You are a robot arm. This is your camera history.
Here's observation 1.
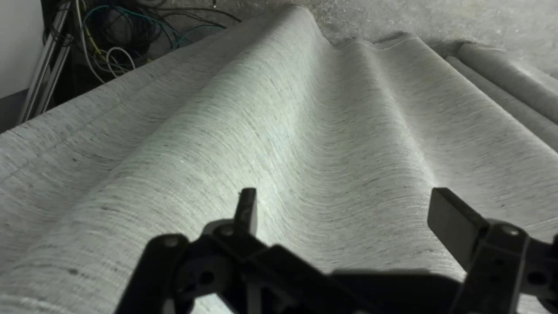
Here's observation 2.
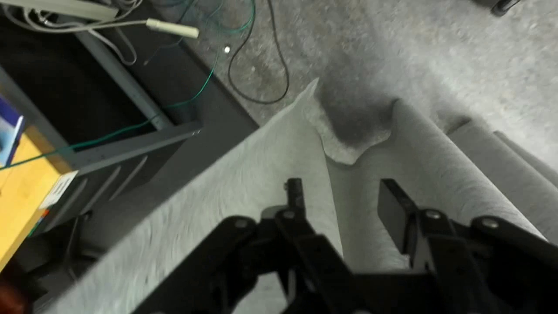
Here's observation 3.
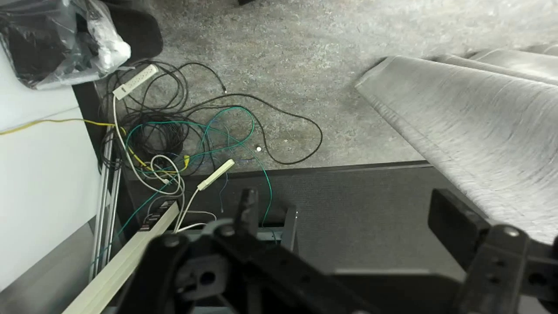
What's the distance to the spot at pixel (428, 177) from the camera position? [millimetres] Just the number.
1639
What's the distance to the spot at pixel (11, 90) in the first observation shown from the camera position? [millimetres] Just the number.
1355
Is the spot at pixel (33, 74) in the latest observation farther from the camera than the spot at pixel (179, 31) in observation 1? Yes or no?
No
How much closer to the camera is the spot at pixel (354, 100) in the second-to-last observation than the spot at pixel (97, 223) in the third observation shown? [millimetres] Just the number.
241
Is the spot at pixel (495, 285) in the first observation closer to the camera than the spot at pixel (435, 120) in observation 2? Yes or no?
Yes
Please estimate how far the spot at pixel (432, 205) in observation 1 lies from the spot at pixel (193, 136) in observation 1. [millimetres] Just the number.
190
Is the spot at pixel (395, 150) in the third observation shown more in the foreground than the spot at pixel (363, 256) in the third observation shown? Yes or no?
Yes
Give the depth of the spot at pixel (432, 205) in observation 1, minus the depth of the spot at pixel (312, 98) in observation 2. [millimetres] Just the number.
-1282
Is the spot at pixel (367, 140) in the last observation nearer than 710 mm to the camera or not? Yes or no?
No
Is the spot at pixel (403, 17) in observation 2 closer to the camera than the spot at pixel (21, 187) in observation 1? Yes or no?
No
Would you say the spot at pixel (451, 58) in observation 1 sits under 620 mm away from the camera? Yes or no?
No
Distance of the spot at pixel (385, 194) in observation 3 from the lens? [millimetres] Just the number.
1703
